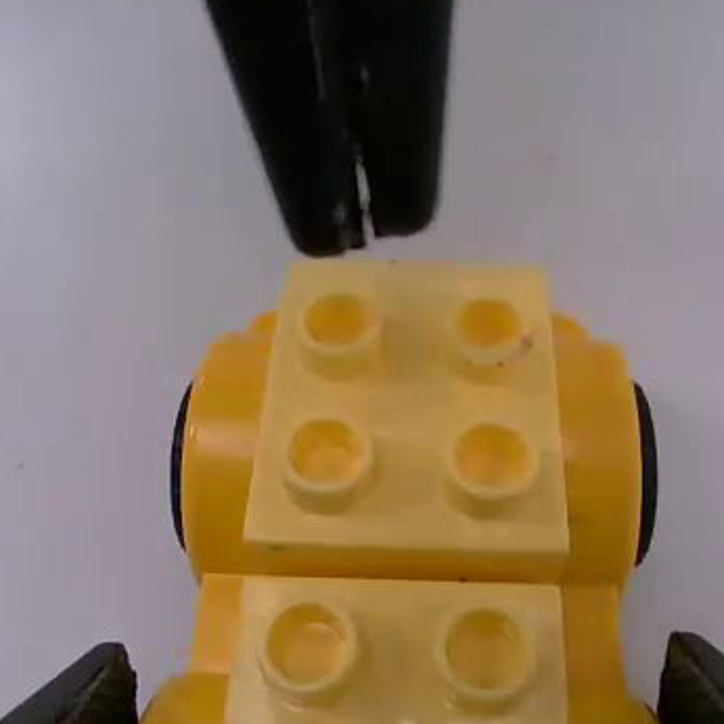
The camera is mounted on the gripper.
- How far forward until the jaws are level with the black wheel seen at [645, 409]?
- Along the tool axis, the black wheel seen at [645, 409] sits beyond the tool tip by 0.024 meters.
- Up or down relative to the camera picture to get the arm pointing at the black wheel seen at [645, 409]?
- Aiming the end effector at the black wheel seen at [645, 409] requires, in the camera image, a move up.
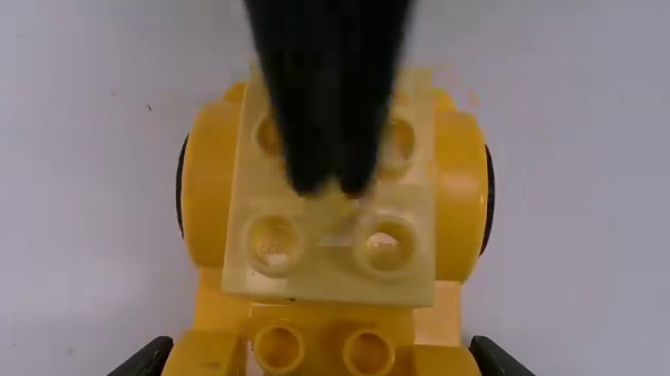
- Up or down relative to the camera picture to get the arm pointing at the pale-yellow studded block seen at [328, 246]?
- Aiming the end effector at the pale-yellow studded block seen at [328, 246] requires, in the camera image, a move up.
